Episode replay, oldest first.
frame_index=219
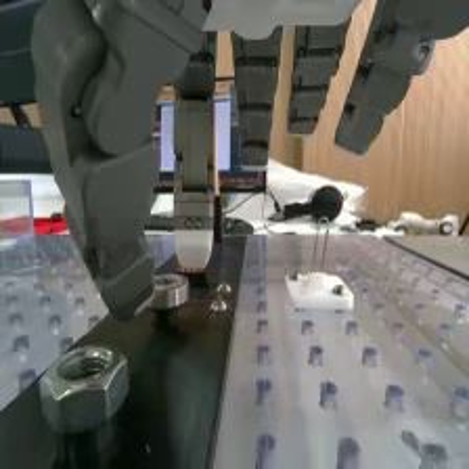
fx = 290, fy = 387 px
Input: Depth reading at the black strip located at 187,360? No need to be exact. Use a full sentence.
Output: Seen from the camera, the black strip located at 187,360 lies at a depth of 0.11 meters.
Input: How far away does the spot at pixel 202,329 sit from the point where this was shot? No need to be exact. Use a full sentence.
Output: Measured from the camera, the spot at pixel 202,329 is 0.14 meters away.
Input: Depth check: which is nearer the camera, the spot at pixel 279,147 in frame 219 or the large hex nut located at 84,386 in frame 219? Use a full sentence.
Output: Measured from the camera, the closer of the spot at pixel 279,147 in frame 219 and the large hex nut located at 84,386 in frame 219 is the large hex nut located at 84,386 in frame 219.
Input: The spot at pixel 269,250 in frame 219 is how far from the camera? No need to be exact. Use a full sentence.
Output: The image puts the spot at pixel 269,250 in frame 219 at a depth of 0.31 meters.
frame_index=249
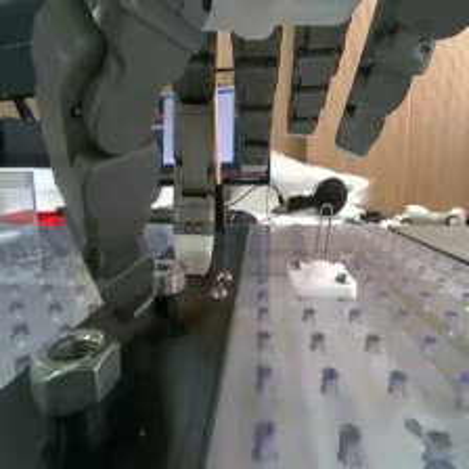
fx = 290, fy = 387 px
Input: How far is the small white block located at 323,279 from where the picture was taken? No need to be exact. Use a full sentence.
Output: In this image, the depth of the small white block located at 323,279 is roughly 0.18 meters.
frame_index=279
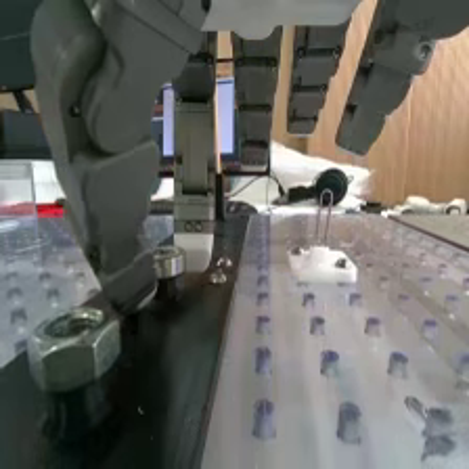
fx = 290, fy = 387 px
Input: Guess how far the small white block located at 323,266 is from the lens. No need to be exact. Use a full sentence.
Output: The small white block located at 323,266 is at a depth of 0.18 meters.
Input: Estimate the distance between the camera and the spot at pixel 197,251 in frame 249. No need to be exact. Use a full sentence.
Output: The distance from the camera to the spot at pixel 197,251 in frame 249 is 0.18 meters.
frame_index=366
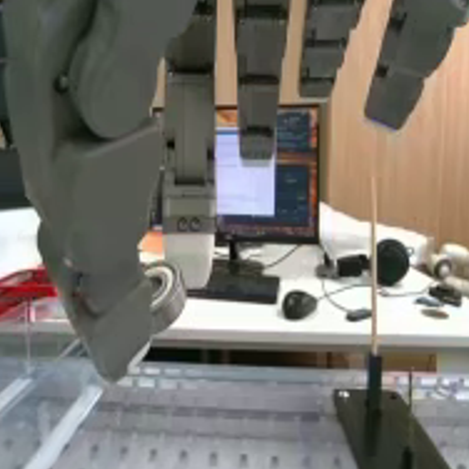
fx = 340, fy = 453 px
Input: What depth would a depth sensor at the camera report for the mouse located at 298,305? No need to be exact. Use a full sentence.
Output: Along the camera's viewing axis, the mouse located at 298,305 is 0.73 meters out.
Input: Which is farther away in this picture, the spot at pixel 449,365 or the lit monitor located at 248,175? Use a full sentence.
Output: Checking the spot at pixel 449,365 against the lit monitor located at 248,175, the farther from the camera turns out to be the lit monitor located at 248,175.
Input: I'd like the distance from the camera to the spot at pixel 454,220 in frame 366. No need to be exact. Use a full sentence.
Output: Seen from the camera, the spot at pixel 454,220 in frame 366 lies at a depth of 2.57 meters.
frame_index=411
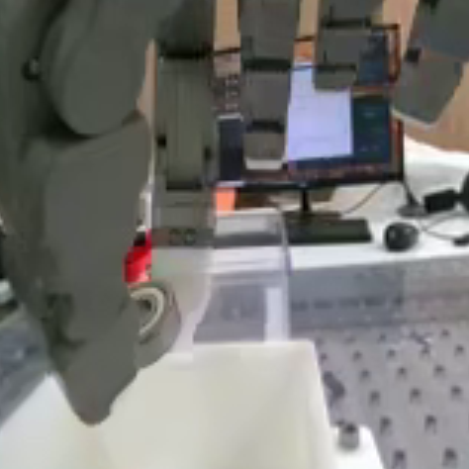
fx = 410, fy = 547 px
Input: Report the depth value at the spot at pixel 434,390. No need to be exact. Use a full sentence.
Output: Along the camera's viewing axis, the spot at pixel 434,390 is 0.25 meters out.
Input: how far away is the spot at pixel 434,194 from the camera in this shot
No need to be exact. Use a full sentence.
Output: The spot at pixel 434,194 lies at roughly 1.09 meters from the camera.
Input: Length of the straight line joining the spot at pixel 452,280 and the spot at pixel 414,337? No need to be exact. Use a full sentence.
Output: Taking depth into account, the spot at pixel 452,280 and the spot at pixel 414,337 are 0.13 meters apart.
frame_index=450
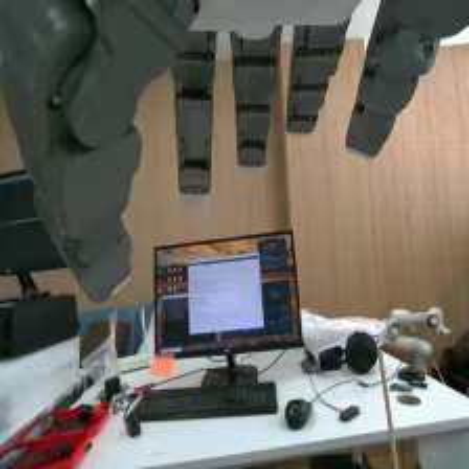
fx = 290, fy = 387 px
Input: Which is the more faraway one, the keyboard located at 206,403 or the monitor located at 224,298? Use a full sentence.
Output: Ranking the keyboard located at 206,403 and the monitor located at 224,298 by depth, the farther comes out as the monitor.
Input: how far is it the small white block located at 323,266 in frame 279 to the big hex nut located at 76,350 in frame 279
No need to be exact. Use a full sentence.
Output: The big hex nut located at 76,350 in frame 279 lies at a distance from the small white block located at 323,266 in frame 279 of about 0.14 meters.
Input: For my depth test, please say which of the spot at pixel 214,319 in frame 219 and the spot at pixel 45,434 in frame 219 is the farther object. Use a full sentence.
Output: Comparing how far the spot at pixel 214,319 in frame 219 and the spot at pixel 45,434 in frame 219 are from the camera, the farther is the spot at pixel 214,319 in frame 219.
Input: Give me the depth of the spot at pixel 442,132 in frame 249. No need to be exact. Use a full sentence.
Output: In camera coordinates, the spot at pixel 442,132 in frame 249 has a depth of 2.51 meters.
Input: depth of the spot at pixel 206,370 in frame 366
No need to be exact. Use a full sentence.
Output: The spot at pixel 206,370 in frame 366 is at a depth of 0.40 meters.
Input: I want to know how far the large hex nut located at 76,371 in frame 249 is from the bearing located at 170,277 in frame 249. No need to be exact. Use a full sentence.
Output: Measured in 3D, the distance from the large hex nut located at 76,371 in frame 249 to the bearing located at 170,277 in frame 249 is 0.07 meters.
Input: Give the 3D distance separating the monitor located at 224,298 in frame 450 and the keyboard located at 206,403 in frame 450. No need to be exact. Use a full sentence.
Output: The vector from the monitor located at 224,298 in frame 450 to the keyboard located at 206,403 in frame 450 has a length of 0.29 meters.
